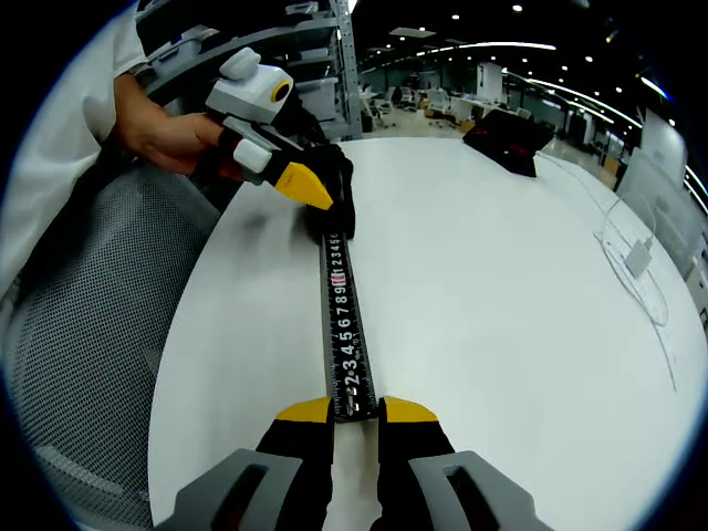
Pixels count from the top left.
Compute the depth of the surface at (481,407) in camera coordinates. I need it in cm.
Answer:
11.5
The surface at (170,335) — depth (cm)?
Answer:
16.3
Quick sanity check: the surface at (548,289) more than 30cm out from the camera? (Y/N)
Answer:
N
Judge whether the surface at (193,332) lies more than 30cm away from the camera. (Y/N)
Answer:
N
Where along the depth axis is the surface at (455,246), counting from the camera (cm)?
Answer:
20.8
Give me the difference in range between the surface at (458,321) and the surface at (358,446), the first being farther. I need it in cm.
Answer:
4.8
If I drew a straight line from the surface at (548,289) to the surface at (358,446), how long would it be (cm)?
Answer:
20.3
